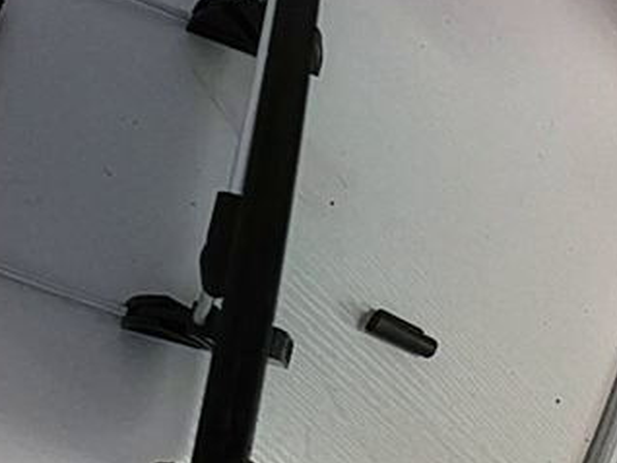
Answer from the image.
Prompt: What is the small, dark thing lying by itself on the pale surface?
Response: A short cylinder with a narrower end

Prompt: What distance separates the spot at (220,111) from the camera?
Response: About 32.9 centimetres.

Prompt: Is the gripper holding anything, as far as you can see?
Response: Nothing that can be seen

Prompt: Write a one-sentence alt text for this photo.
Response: A small dark cylinder lies on a pale surface, to the right of a long black bar with black fittings and thin rods.

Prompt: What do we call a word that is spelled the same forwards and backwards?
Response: A word that reads the same in both directions is called a palindrome.

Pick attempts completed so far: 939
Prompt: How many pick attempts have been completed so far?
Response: 939 pick attempts

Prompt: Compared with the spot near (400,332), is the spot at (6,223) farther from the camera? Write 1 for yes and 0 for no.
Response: 0

